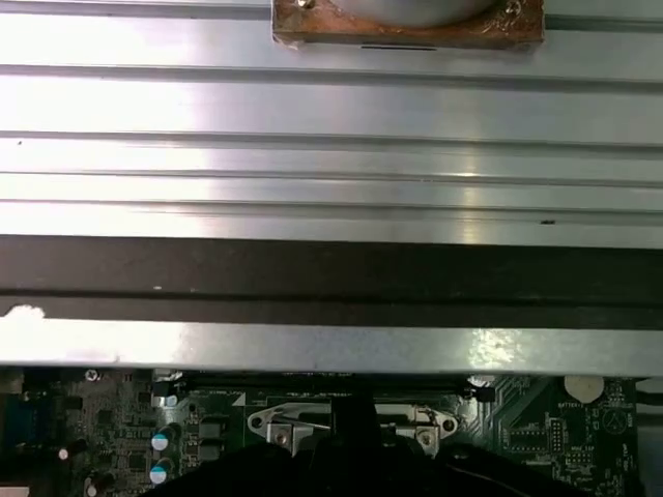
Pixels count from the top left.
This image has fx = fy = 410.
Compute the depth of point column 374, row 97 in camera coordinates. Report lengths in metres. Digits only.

0.240

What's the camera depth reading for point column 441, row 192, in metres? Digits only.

0.244

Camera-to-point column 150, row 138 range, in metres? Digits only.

0.239

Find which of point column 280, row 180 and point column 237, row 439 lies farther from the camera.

point column 280, row 180

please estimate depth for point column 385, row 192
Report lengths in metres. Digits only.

0.243

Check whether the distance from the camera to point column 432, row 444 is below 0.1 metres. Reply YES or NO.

NO

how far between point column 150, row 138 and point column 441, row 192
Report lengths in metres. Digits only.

0.174

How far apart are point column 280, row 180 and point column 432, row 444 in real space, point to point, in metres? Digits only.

0.163

